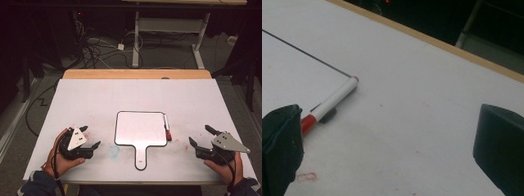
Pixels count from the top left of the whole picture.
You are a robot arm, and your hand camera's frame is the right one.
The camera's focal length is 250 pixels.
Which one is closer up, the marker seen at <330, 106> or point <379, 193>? point <379, 193>
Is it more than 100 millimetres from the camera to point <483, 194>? yes
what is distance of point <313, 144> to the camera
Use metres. 0.200 metres
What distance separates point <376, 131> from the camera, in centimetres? 23.5 centimetres
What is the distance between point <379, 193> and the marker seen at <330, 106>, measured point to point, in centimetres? 9.4 centimetres
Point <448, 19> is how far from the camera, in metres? 1.655 metres
